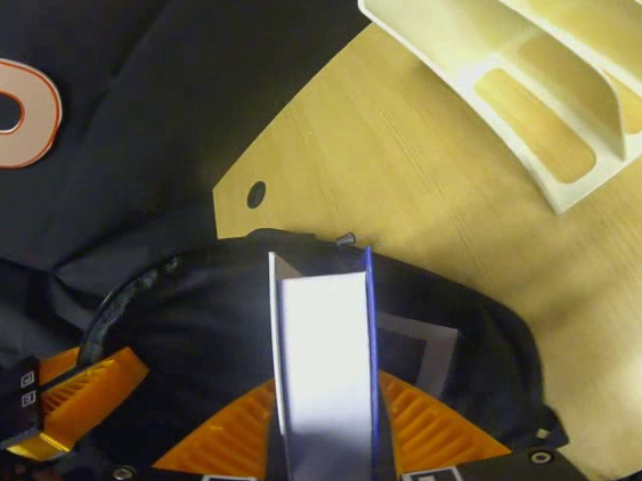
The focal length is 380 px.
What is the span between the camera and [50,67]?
376 millimetres

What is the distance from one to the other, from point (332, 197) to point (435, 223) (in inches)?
7.07

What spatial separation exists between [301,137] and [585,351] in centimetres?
55.0

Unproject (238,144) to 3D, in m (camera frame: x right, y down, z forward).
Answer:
(-0.170, -0.227, 0.723)

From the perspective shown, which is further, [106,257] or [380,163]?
[106,257]

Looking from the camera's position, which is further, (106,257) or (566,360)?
(106,257)

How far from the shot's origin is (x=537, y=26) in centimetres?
29.2

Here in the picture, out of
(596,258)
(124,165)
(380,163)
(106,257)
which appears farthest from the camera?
(106,257)

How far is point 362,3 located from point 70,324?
95.3 centimetres

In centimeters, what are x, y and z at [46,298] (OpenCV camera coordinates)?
(-70.9, 17.7, 74.0)

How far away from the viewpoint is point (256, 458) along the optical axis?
8.7cm

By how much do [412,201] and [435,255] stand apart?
3.24 inches

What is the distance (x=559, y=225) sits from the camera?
286 mm

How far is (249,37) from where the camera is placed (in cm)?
48.3

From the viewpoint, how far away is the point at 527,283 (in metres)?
0.300

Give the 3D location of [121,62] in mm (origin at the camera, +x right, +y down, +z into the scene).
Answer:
(-302, -305, 431)

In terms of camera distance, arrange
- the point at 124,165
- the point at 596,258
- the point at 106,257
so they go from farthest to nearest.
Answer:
1. the point at 106,257
2. the point at 124,165
3. the point at 596,258

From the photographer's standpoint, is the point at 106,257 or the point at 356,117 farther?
the point at 106,257

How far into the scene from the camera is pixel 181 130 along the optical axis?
0.624 meters

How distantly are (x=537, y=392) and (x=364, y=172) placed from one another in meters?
0.371

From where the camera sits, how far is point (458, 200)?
1.224ft

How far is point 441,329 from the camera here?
0.990 feet

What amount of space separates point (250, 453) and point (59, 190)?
2.556 feet
